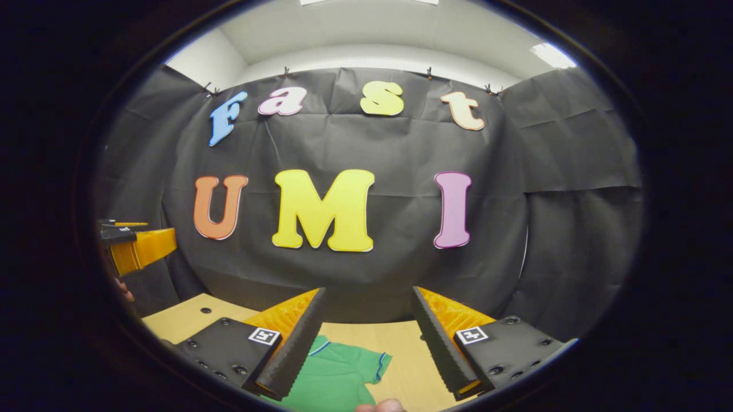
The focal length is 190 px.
Prompt: Which is further into the scene, point (339, 335) or point (525, 206)? Reply in plain English.
Response: Point (525, 206), by depth.

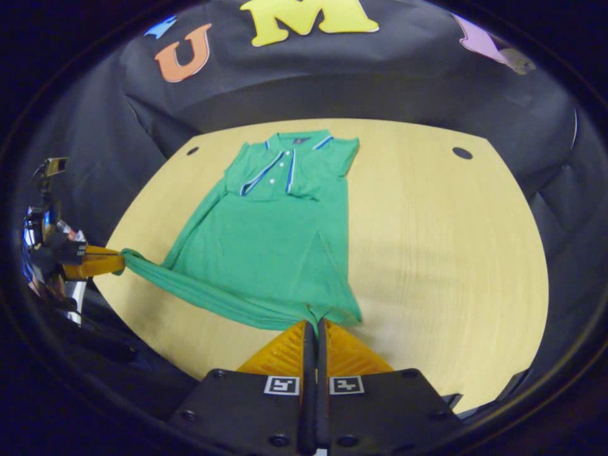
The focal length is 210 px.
Prompt: Which is further into the scene, point (235, 160) or point (451, 238)? Reply in plain English.
Response: Point (235, 160), by depth.

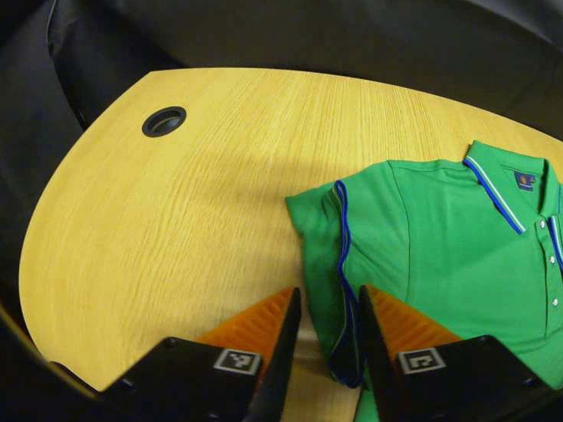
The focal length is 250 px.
Prompt: Which is further into the scene, point (363, 100) or point (476, 322)? Reply in plain English.
Response: Point (363, 100), by depth.

